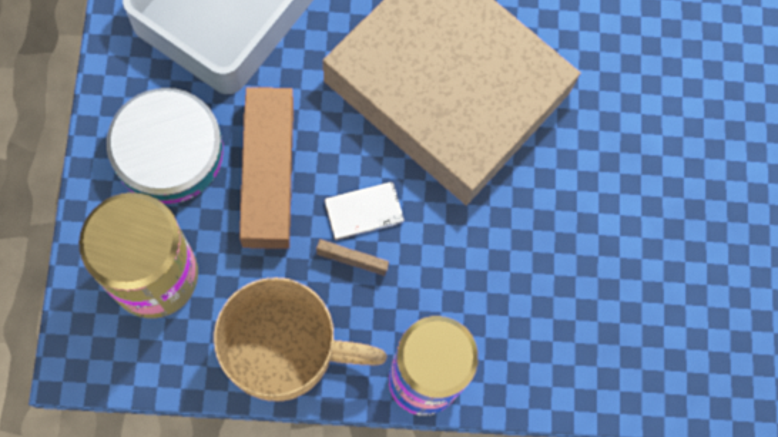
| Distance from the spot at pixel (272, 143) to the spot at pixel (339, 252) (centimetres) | 9.8 |
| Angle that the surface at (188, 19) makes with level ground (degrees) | 0 |
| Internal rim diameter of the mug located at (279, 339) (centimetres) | 8.1 |
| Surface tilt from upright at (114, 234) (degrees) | 90 |
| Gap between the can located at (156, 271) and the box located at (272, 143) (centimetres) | 3.6 |
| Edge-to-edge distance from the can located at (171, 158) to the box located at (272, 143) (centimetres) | 1.8 |
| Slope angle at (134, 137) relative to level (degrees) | 0 |
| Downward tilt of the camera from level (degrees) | 75 |
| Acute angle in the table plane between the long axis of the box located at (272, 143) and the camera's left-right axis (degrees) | 90 |
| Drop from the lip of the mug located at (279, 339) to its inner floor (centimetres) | 6.3 |
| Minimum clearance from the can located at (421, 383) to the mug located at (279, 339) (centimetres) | 0.5 |
